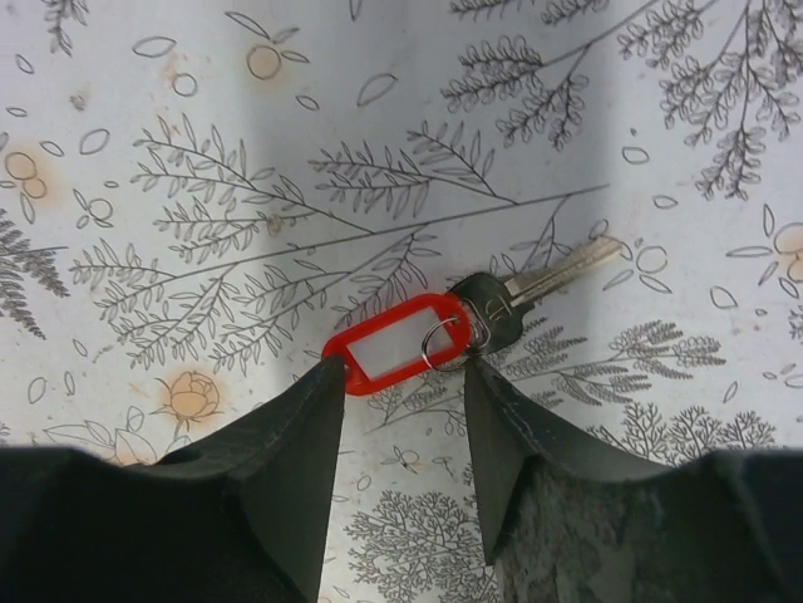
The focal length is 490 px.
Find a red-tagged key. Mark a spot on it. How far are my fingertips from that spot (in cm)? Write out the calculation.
Where the fingertips would meet: at (403, 368), depth ≈ 14.9 cm
Red-tagged key: at (380, 348), depth ≈ 14.9 cm
Forward = object depth - fingertip depth = 14.9 - 14.9 = 0.0 cm
Right of the fingertips ≈ -0.7 cm
Down from the fingertips ≈ -0.6 cm
Straight-line distance = √(forward² + right² + down²) = √(0.0² + (-0.7)² + (-0.6)²) = 0.9 cm
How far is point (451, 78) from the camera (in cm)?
12.3
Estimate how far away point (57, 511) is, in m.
0.032
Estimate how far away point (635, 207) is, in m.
0.131
